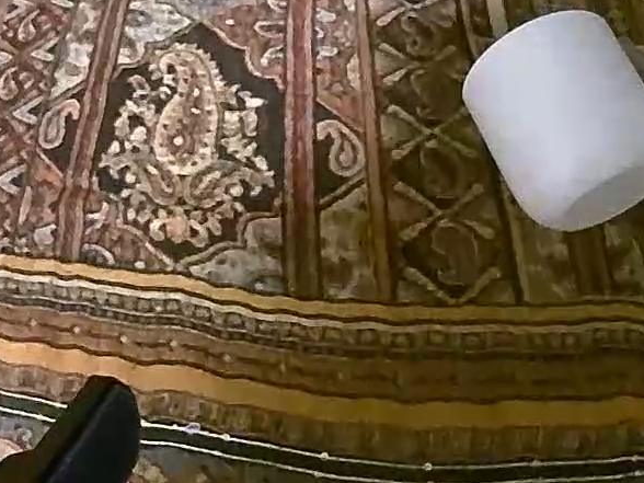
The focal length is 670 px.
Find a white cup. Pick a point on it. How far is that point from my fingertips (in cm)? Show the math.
Where the fingertips would meet: at (401, 367), depth: about 13.1 cm
White cup: at (571, 125), depth: about 22.8 cm
Ahead = object depth - fingertip depth = 22.8 - 13.1 = 9.7 cm
Right of the fingertips: about 5.9 cm
Down from the fingertips: about -5.8 cm
Straight-line distance = sqrt(ahead^2 + right^2 + down^2) = sqrt(9.7^2 + 5.9^2 + (-5.8)^2) = 12.7 cm
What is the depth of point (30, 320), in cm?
24.3
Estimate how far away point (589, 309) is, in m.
0.251
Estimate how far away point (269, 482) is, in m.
0.216
